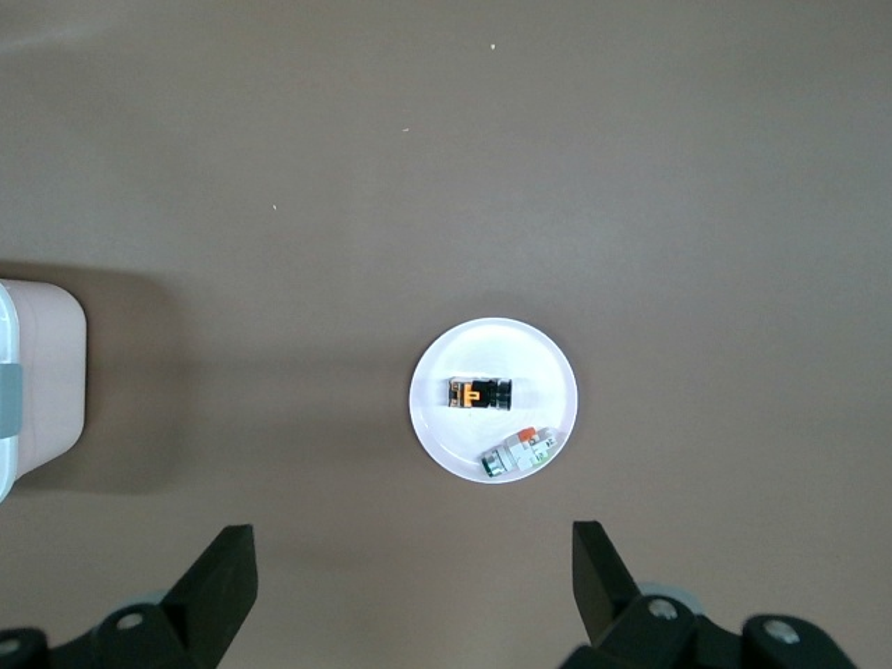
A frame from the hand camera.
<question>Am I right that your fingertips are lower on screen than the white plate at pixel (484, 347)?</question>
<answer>yep</answer>
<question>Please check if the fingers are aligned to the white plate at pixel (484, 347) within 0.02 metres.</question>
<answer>nope</answer>
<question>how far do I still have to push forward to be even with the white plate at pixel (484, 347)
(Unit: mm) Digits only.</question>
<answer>439</answer>
